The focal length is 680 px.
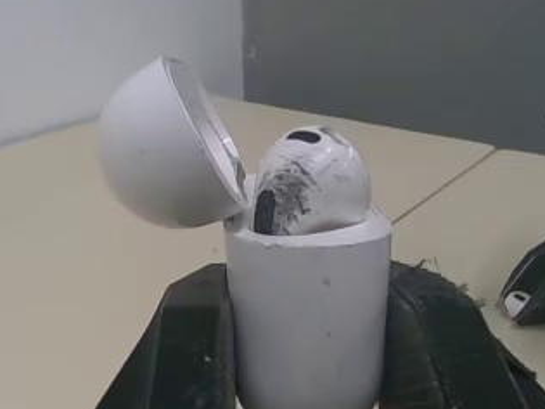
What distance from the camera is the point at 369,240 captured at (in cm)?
7.6

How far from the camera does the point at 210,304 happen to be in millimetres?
78

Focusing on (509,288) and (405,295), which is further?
(509,288)

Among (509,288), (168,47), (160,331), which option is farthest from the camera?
(168,47)

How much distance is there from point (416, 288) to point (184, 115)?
0.110ft

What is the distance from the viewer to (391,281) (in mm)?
83

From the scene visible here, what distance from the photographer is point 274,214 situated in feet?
0.252

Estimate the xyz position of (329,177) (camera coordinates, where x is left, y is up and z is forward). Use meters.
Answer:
(-0.006, 0.003, 0.077)

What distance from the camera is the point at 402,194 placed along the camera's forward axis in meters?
0.505

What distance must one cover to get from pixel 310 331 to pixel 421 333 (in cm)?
1.2

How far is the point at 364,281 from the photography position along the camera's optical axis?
0.076 m

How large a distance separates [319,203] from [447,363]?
0.022 meters

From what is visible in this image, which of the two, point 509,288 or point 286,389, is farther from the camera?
point 509,288

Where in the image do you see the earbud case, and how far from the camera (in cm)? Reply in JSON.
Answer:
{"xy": [308, 335], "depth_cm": 7.6}

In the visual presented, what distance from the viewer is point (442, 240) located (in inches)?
16.74

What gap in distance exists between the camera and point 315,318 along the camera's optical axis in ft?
0.247

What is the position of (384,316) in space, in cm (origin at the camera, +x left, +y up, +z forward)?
(-1.3, -1.3, 8.1)
